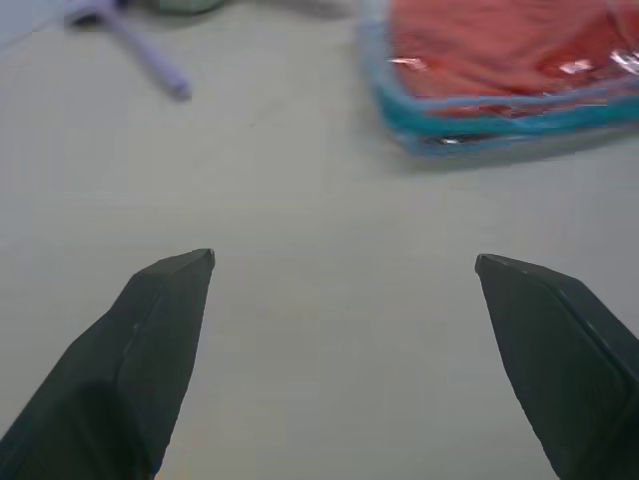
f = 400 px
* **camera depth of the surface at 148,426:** 64 mm
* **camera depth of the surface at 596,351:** 61 mm
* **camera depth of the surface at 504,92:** 276 mm
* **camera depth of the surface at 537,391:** 74 mm
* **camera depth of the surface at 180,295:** 78 mm
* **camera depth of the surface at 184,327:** 79 mm
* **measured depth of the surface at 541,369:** 73 mm
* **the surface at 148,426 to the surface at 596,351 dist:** 72 mm
